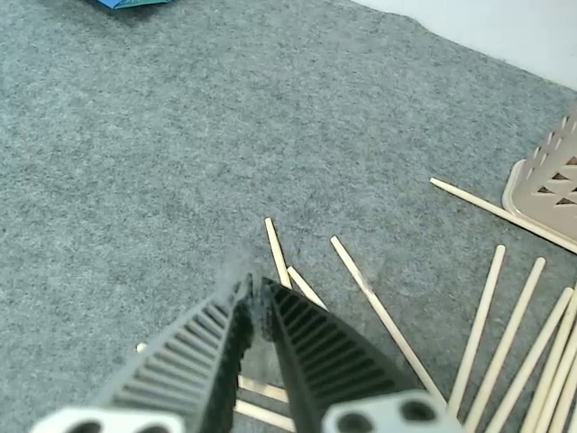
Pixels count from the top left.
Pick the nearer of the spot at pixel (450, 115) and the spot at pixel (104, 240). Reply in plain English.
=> From the camera's viewpoint, the closer of the spot at pixel (450, 115) and the spot at pixel (104, 240) is the spot at pixel (104, 240).
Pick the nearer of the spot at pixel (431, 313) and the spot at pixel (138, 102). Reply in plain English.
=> From the camera's viewpoint, the closer of the spot at pixel (431, 313) and the spot at pixel (138, 102) is the spot at pixel (431, 313).
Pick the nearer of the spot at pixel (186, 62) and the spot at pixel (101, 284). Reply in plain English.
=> From the camera's viewpoint, the closer of the spot at pixel (186, 62) and the spot at pixel (101, 284) is the spot at pixel (101, 284).
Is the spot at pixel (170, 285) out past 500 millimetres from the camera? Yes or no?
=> no
